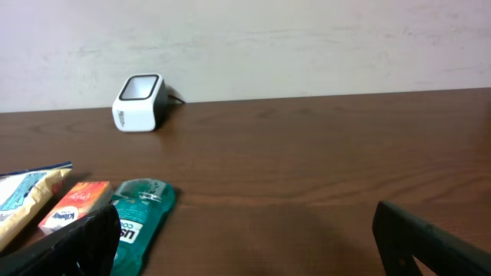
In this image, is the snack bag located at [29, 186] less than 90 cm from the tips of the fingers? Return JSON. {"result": true}
